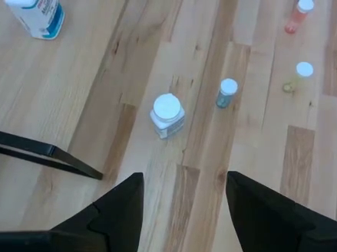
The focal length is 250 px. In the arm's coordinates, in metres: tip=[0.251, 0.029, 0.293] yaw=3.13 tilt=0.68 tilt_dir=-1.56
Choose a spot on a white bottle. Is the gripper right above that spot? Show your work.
White bottle: pixel (167, 115)
Spot straight below the gripper: (172, 215)
Offset right in the picture: about -0.007 m
Offset up in the picture: about 0.135 m
Picture right, in the arm's axes = (cos(yaw), sin(yaw)) = (cos(3.13), sin(3.13)) = (-1.000, 0.012)
Picture up, in the arm's axes = (-sin(yaw), cos(yaw)) = (-0.012, -1.000)
Move = offset right * picture right + offset up * picture up = -0.007 * (-1.000, 0.012) + 0.135 * (-0.012, -1.000) = (0.005, -0.135) m
Target = tip + move = (0.251, 0.029) + (0.005, -0.135) = (0.256, -0.106) m
Length of the move = sqrt(0.005^2 + (-0.135)^2) = 0.135 m
Lined up (within 0.02 m)? 0.135 >= 0.02, so no
